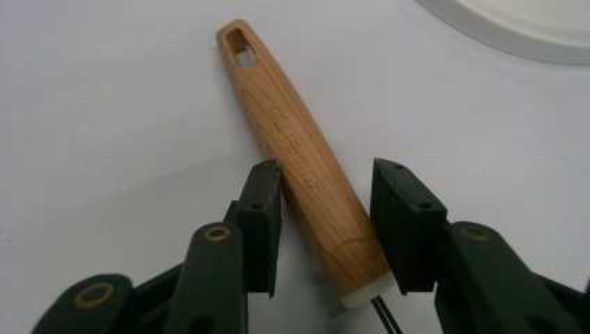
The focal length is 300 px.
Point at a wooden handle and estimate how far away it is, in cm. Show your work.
Pixel: (320, 195)
Opposite edges: (282, 170), (327, 146)
Size in the image = √((327 - 282)² + (170 - 146)²) = 51 px
Physical size ≈ 1.7 cm
Distance = focal length × physical size / size in the image = 300 × 1.7 / 51 = 10.0 cm
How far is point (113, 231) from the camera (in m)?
0.110
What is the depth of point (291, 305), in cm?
10.9
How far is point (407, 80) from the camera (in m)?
0.144
